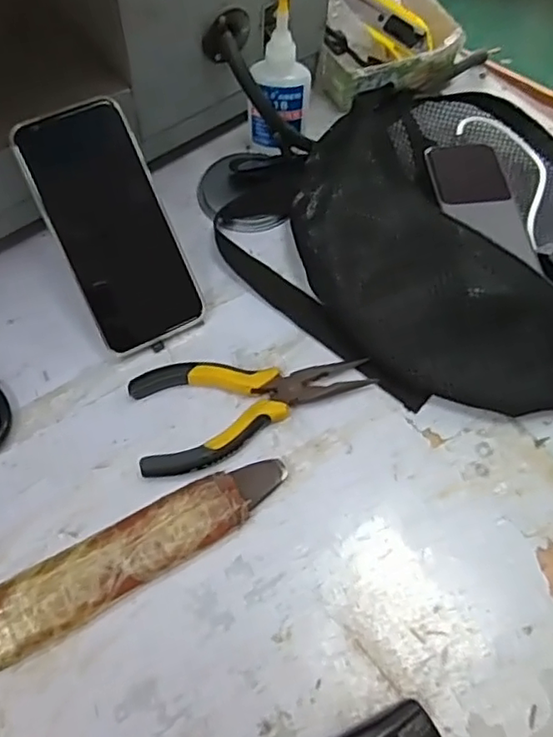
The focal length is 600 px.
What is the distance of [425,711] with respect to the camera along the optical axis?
0.327 m

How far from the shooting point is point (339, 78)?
19.73 inches

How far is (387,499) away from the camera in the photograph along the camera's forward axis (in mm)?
377

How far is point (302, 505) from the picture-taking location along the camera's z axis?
373mm

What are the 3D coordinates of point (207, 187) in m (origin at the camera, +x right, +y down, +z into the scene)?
(-0.057, -0.149, 0.483)

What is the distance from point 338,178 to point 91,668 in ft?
1.085

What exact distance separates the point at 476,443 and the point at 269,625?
170 millimetres

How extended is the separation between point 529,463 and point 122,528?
0.826ft

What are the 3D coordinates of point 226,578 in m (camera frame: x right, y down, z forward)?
(-0.030, 0.121, 0.353)

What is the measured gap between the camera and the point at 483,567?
0.364m

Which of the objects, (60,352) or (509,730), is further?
(60,352)

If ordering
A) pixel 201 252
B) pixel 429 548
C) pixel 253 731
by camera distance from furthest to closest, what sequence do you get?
pixel 201 252 > pixel 429 548 > pixel 253 731

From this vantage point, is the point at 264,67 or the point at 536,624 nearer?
the point at 536,624

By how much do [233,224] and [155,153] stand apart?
8.2 centimetres

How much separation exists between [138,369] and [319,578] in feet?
0.583

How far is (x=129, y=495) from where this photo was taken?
0.371 metres

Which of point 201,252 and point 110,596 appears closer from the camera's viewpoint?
point 110,596

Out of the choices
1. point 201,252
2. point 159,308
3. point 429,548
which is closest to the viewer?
point 429,548

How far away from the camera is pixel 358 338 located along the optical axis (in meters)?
0.408

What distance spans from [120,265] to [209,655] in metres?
0.244

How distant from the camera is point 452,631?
13.64 inches

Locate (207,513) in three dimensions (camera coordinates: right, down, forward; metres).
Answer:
(-0.041, 0.083, 0.349)

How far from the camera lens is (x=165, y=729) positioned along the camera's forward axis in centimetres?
31.9
